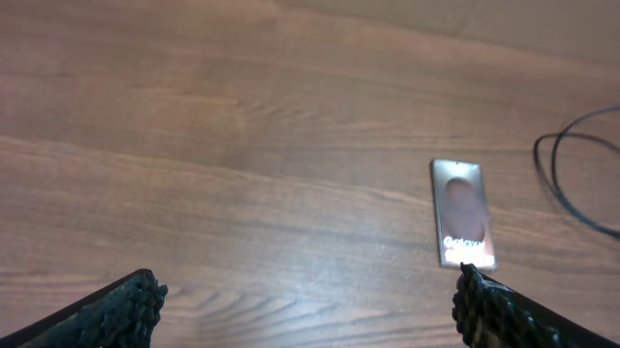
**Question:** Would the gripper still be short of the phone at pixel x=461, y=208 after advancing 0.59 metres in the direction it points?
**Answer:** no

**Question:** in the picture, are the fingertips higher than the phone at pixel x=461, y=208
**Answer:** no

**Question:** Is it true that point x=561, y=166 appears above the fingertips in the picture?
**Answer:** yes

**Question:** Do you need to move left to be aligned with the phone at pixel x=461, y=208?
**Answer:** no

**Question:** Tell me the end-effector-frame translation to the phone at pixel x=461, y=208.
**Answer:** right 0.220 metres, down 0.174 metres, forward 0.320 metres

